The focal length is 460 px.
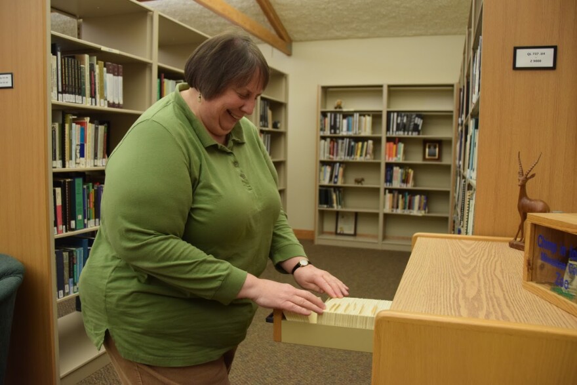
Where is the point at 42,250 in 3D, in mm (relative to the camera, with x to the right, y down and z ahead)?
(-1108, 260, 2074)

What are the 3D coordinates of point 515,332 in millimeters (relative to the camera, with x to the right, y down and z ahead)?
(361, 222, 730)

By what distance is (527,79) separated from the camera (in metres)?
1.58

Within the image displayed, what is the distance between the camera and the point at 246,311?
3.72 feet

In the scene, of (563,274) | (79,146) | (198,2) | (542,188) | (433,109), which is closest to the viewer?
(563,274)

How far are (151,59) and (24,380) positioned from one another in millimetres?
1887

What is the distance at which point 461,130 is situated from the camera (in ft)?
12.3

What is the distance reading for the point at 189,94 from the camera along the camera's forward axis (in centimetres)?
108

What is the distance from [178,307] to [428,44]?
5300 mm

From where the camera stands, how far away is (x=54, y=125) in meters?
2.26

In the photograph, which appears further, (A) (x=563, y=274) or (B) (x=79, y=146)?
(B) (x=79, y=146)

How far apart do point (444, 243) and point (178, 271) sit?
93 cm

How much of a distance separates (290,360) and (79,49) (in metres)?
2.14

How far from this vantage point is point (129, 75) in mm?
2895

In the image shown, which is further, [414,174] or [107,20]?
[414,174]

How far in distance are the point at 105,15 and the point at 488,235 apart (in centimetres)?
261

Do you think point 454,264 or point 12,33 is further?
point 12,33

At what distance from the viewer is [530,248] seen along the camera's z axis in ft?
3.29

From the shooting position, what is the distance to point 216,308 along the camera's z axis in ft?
3.51

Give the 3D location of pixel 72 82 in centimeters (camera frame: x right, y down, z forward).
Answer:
(-110, -56, 234)

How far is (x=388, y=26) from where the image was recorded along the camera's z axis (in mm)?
5473

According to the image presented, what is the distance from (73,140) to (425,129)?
4287 millimetres

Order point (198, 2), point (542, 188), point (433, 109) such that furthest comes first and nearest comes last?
point (433, 109)
point (198, 2)
point (542, 188)
